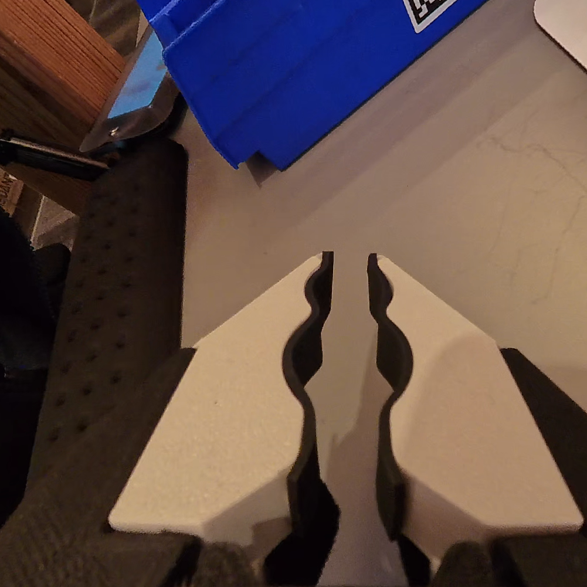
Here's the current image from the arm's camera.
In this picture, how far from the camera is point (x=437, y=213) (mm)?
231 mm

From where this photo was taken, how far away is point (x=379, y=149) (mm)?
273 mm

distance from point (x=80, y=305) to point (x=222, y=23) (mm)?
202 mm

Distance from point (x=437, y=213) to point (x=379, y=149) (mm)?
64 mm

